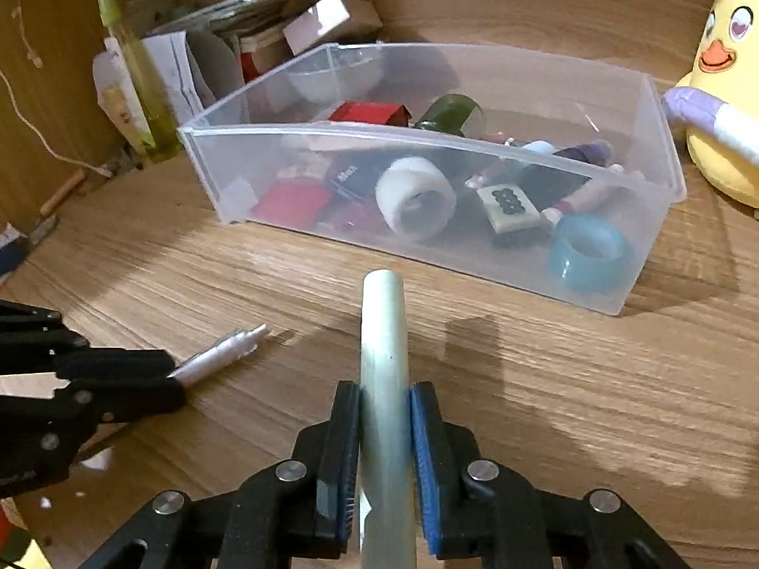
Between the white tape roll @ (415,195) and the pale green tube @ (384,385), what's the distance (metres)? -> It's about 0.089 metres.
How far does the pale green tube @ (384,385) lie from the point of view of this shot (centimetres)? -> Around 11.8 centimetres.
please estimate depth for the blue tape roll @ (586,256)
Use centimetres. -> Estimated at 14.8 centimetres.
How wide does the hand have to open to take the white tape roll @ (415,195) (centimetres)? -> 3.7 centimetres wide.
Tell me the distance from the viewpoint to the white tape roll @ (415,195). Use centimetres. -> Approximately 17.0 centimetres.
